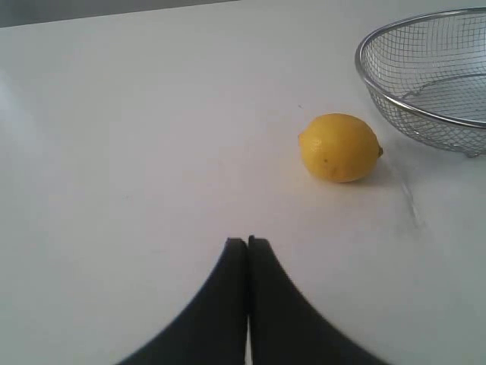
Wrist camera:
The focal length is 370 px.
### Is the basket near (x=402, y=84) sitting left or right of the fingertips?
right

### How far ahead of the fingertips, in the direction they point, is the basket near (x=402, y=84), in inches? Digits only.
12.2

